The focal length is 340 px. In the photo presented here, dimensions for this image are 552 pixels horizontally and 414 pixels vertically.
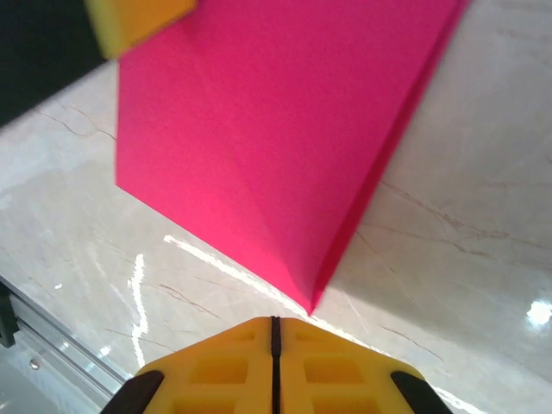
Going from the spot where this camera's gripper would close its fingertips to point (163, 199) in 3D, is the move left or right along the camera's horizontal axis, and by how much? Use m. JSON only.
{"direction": "left", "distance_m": 0.043}

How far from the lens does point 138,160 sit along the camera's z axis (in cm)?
12.7

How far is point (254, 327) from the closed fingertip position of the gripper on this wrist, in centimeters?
1.3

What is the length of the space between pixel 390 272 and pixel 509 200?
35 mm

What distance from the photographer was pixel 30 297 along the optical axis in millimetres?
239

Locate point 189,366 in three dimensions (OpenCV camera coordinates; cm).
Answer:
(-1.6, 3.1, 6.6)

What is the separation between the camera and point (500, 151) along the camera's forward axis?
7.1 centimetres

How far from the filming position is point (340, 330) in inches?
4.39

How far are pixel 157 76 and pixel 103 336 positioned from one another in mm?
167

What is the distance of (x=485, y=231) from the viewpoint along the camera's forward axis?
0.259 feet

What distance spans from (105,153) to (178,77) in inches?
2.10

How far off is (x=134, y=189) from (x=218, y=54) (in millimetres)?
67

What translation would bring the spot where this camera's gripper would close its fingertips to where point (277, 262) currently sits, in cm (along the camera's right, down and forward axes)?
(0.0, -1.7, 2.0)

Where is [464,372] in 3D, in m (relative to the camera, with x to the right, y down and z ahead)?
(0.055, 0.047, 0.095)

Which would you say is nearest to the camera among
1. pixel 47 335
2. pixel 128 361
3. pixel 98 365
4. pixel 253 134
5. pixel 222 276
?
pixel 253 134

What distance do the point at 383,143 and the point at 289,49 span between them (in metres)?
0.033

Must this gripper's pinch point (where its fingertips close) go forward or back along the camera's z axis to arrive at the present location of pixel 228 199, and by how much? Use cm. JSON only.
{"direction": "forward", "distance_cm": 1.9}

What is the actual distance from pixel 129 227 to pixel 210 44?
0.088 m

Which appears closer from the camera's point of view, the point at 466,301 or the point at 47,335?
the point at 466,301

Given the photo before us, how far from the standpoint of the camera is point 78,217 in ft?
0.542

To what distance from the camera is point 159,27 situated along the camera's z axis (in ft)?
0.245

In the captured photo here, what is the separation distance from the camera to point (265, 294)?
12.2 centimetres

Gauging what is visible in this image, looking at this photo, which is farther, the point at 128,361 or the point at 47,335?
the point at 47,335

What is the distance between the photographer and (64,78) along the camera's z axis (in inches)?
2.44

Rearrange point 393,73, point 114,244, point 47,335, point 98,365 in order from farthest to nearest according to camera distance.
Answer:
point 47,335 → point 98,365 → point 114,244 → point 393,73

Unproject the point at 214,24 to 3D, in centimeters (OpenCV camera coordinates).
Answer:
(-1.6, -5.0, 9.1)

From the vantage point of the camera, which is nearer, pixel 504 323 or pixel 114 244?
pixel 504 323
